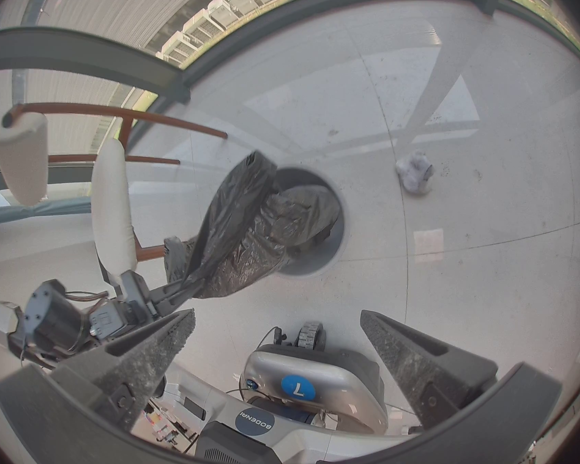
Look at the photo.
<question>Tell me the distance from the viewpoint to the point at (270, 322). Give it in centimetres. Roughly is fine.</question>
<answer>about 70 cm</answer>
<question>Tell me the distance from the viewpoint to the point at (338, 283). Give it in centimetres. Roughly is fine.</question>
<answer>about 56 cm</answer>
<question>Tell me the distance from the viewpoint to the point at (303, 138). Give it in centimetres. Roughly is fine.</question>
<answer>about 53 cm</answer>
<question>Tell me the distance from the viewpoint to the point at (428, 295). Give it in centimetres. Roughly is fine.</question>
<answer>about 45 cm</answer>
